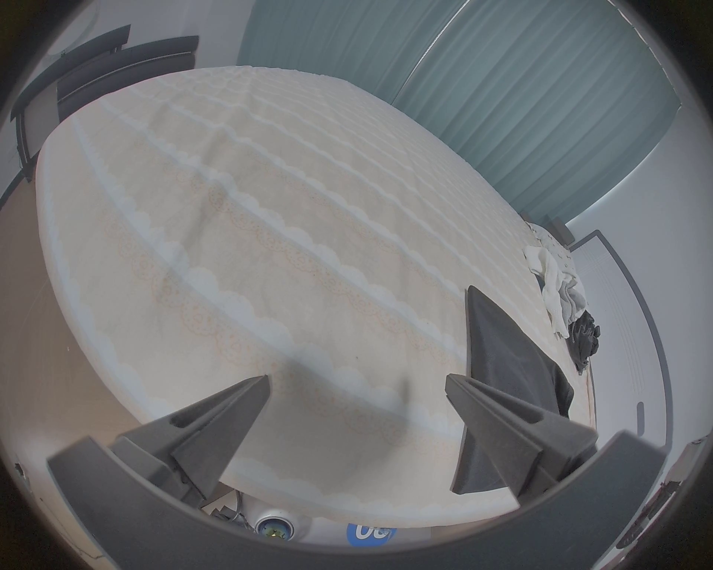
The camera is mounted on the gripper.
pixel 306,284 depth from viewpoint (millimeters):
134
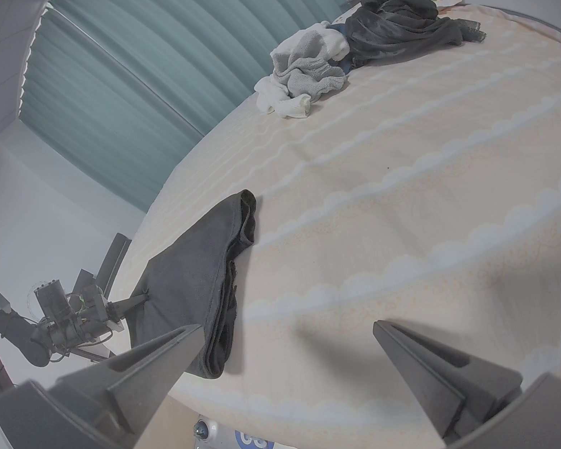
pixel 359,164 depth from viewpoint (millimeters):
167
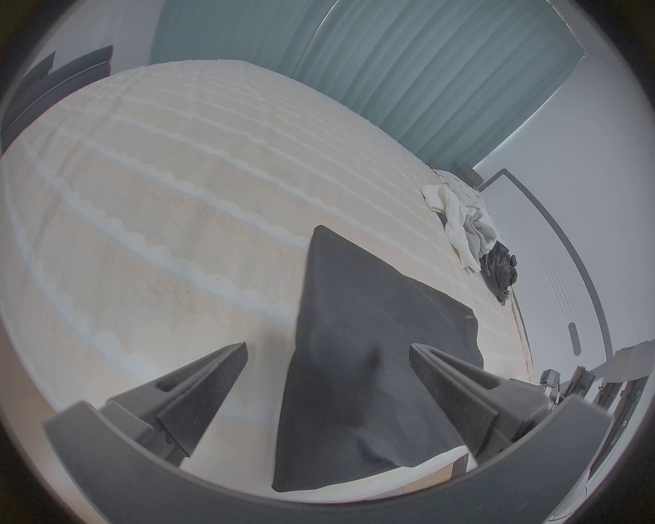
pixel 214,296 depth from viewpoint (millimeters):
116
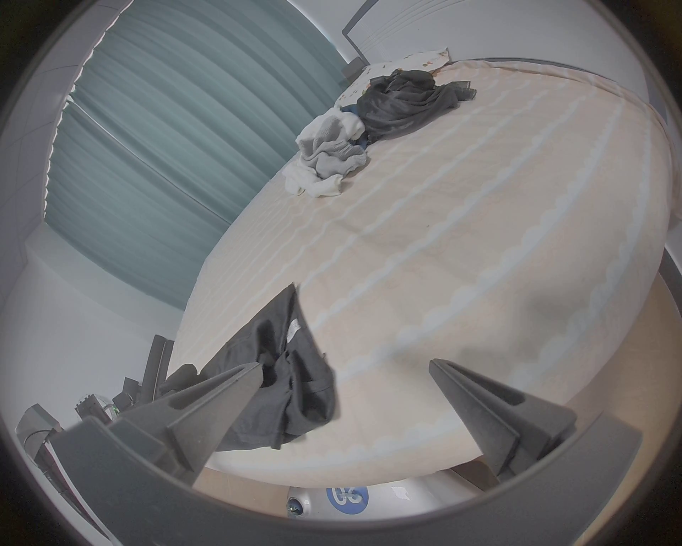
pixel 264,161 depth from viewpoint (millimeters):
1314
